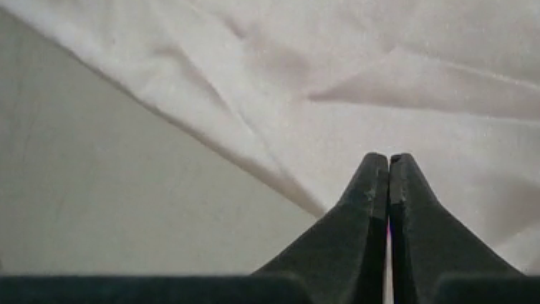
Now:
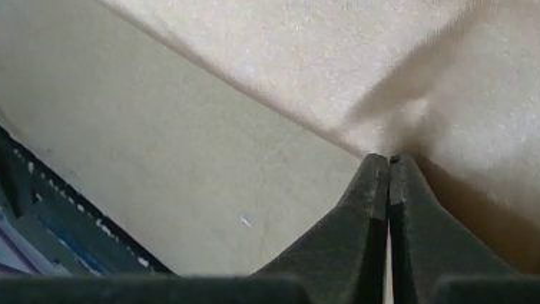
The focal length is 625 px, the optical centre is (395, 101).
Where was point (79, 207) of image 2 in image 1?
out of view
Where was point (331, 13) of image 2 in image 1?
[485, 186]
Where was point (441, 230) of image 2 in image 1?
on the gripper
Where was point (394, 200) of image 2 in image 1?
on the gripper
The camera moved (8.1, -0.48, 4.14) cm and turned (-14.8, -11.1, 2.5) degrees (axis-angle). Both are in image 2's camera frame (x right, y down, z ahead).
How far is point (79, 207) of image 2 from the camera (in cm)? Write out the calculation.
Match in image 1: out of view, so can't triangulate
Estimated depth ≈ 36.2 cm
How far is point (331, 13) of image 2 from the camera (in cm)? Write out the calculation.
Match in image 1: (485, 186)
Lens distortion: small
Corrected for the turn = (485, 186) rotated by (14.8, 11.1, -2.5) degrees = (615, 16)
Shift in x = 615 - 331 = 284 px
Pixels from centre = 615 - 395 = 220 px
Depth = (focal length × move right - pixels from centre × move ahead) / shift = (625 × 8.1 - 220 × 4.14) / 284 = (5062.5 - 910.8) / 284 = 4151.7 / 284 = 14.6 cm
